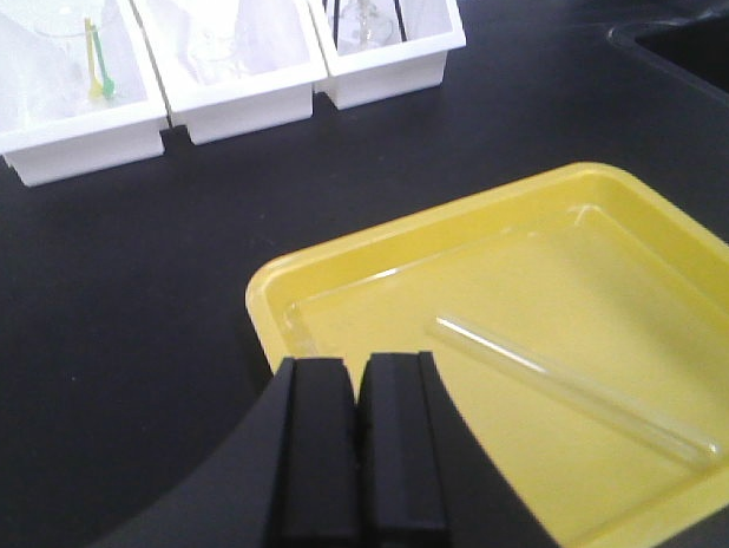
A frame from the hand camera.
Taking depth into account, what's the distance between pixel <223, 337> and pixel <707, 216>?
40.9 centimeters
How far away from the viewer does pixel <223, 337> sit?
41.5 centimeters
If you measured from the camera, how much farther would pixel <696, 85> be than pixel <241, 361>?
24.8 centimeters
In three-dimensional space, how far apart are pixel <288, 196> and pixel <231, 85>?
12.2 centimeters
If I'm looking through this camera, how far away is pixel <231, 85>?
54.1 centimeters
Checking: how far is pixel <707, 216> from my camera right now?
49.7 centimeters
